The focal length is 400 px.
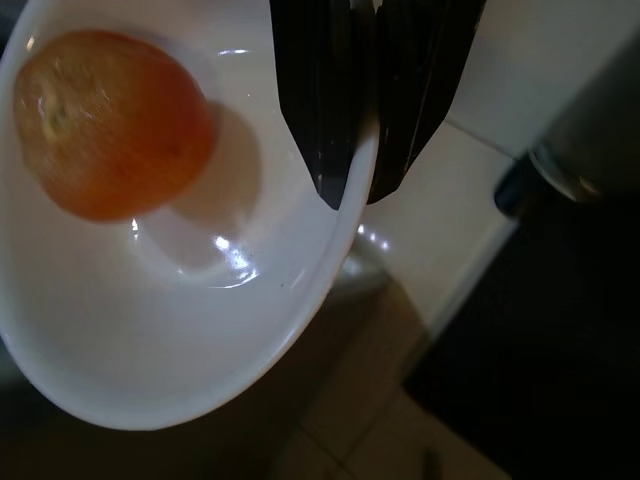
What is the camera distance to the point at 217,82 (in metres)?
0.144

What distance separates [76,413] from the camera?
0.327ft

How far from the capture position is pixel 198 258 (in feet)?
0.490

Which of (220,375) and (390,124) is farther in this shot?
(220,375)

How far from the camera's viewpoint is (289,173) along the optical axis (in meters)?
0.134

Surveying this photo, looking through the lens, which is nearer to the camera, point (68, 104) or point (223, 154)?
point (68, 104)

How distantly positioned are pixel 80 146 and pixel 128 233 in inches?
2.21

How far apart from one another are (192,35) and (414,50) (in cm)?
10.9

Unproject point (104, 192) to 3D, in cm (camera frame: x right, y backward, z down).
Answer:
(-6.3, -11.6, -1.6)

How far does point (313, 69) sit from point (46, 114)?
9.2 centimetres

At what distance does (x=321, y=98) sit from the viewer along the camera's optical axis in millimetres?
66

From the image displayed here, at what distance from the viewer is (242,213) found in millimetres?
142

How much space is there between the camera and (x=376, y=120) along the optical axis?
0.237 feet

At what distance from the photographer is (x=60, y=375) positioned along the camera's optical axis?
0.374ft

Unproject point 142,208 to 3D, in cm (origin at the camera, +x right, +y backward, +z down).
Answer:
(-5.6, -12.5, -1.2)

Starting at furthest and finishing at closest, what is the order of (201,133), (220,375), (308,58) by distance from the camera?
(201,133) > (220,375) > (308,58)

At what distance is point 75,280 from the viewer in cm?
14.7

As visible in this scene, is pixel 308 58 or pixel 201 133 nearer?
pixel 308 58

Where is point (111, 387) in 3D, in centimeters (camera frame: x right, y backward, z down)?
(-5.9, -11.1, 4.0)

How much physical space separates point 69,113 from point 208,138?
1.55 inches

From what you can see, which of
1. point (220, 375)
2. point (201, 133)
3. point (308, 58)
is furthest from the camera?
point (201, 133)

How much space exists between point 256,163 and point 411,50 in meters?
0.085

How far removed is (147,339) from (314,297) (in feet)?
0.263
